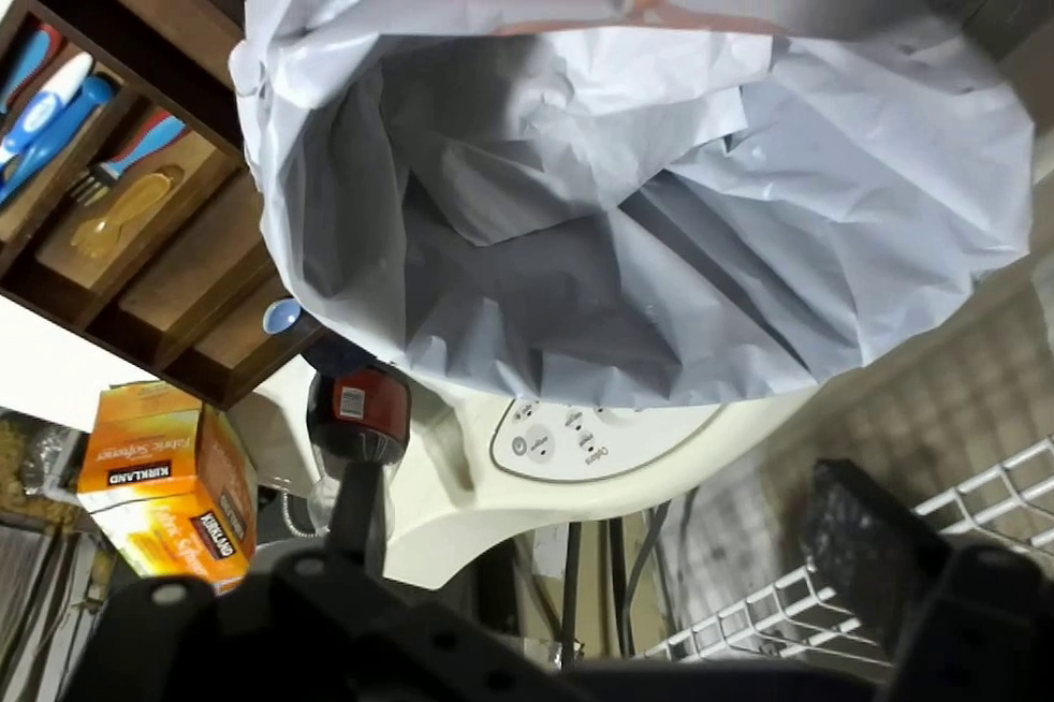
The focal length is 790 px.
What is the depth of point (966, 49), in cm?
27.3
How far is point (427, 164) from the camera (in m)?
0.41
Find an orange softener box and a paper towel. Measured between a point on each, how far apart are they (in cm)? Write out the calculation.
Orange softener box: pixel (162, 463), depth ≈ 68.7 cm
Paper towel: pixel (608, 119), depth ≈ 42.1 cm
Offset in the image plane ≈ 39.5 cm
Depth offset = 68.7 − 42.1 = 26.6 cm
Total distance = √(offset in the image plane² + depth offset²) = √(39.5² + 26.6²) = 47.6 cm
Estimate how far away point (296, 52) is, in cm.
24.1
